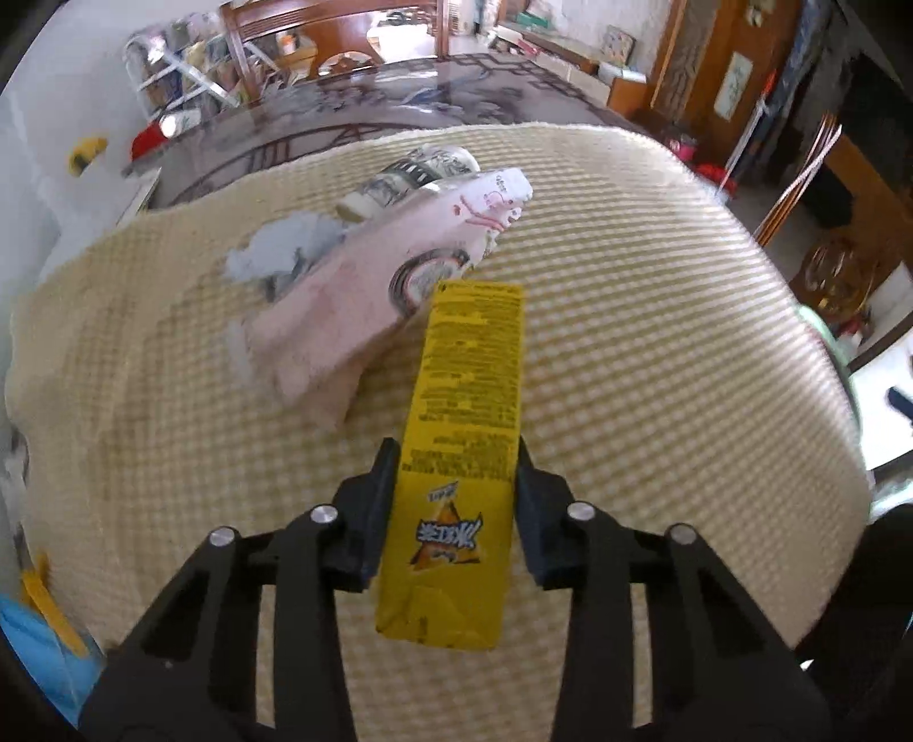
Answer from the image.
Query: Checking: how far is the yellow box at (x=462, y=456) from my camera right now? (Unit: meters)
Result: About 0.106 m.
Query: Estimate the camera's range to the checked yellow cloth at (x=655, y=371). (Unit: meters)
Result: About 0.189 m.
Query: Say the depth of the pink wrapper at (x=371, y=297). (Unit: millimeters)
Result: About 142 mm.
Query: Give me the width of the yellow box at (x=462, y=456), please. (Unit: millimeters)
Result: About 38 mm.
